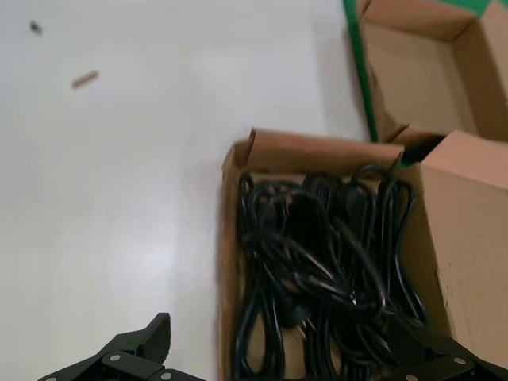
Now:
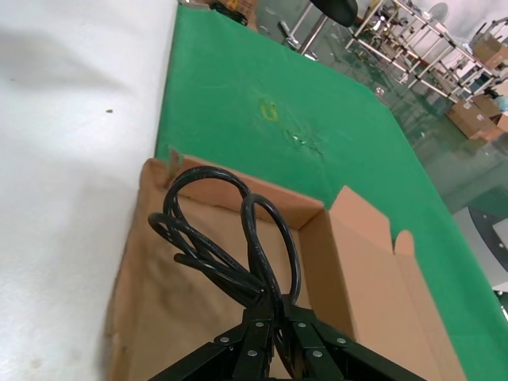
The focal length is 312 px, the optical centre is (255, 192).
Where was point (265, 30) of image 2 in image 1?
out of view
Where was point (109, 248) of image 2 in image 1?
[339, 54]
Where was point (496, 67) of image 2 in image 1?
out of view
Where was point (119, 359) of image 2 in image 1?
[378, 87]
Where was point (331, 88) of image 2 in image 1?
out of view
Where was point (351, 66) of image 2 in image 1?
out of view
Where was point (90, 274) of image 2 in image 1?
[335, 66]
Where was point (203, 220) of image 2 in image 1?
[386, 36]
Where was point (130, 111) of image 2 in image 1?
out of view
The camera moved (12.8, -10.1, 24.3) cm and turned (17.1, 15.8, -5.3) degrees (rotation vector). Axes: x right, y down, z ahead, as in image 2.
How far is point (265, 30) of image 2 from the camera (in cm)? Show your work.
Same point in image 1: out of view, so can't triangulate
Depth by eye ≈ 317.0 cm
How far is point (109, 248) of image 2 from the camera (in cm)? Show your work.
Same point in image 1: (339, 54)
Lens distortion: small
Corrected for the turn = (339, 54) rotated by (-17.1, -15.8, 5.3) degrees = (255, 162)
Disparity in x = 255 - 109 = 146 px
Pixels from centre = 255 - 255 = 0 px
Depth = (focal length · move right - pixels from centre · move ahead) / disparity = (312 · 12.8 - 0 · 24.3) / 146 = (3993.6 - 0) / 146 = 3993.6 / 146 = 27.4 cm
